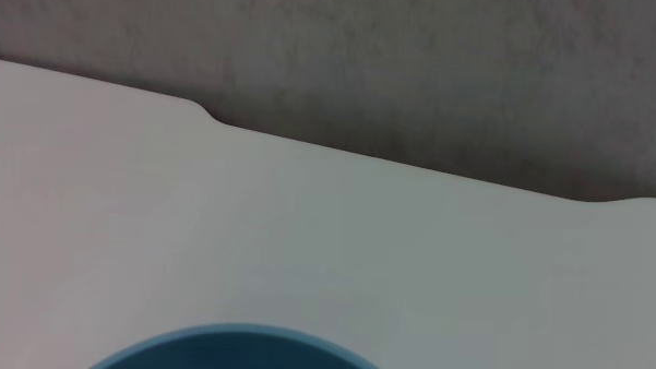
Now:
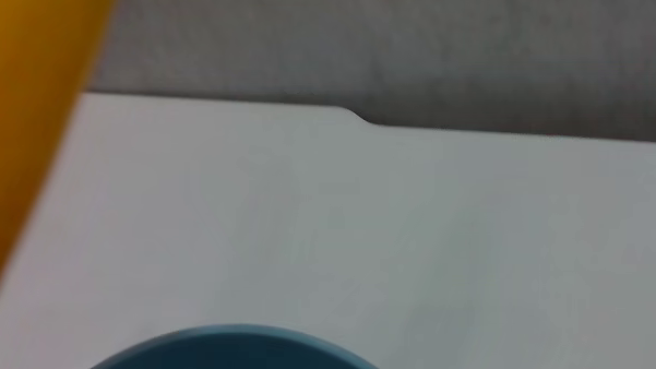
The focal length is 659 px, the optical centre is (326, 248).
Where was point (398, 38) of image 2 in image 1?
[249, 46]
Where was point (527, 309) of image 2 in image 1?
[322, 307]
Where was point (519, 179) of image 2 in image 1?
[339, 192]
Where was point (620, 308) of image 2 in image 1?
[396, 313]
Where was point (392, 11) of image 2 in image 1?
[244, 20]
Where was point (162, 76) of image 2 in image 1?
[14, 41]
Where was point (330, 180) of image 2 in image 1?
[170, 170]
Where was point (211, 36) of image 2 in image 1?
[68, 10]
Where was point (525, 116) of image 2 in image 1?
[356, 136]
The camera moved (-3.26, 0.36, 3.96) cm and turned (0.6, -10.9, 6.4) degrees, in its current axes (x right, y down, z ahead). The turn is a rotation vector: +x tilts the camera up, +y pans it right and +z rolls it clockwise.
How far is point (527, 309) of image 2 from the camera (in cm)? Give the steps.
Match in image 1: (322, 307)
Lens distortion: small
With the camera's turn undone = (322, 307) rotated by (-0.6, 10.9, -6.4) degrees = (456, 308)
Disparity in x = 456 − 527 = -71 px
Pixels from centre = 456 − 326 = 130 px
Depth = (focal length × move right − pixels from centre × move ahead) / disparity = (659 × (-3.26) − 130 × 3.96) / (-71) = (-2148.34 − 514.8) / (-71) = -2663.14 / (-71) = 37.5 cm
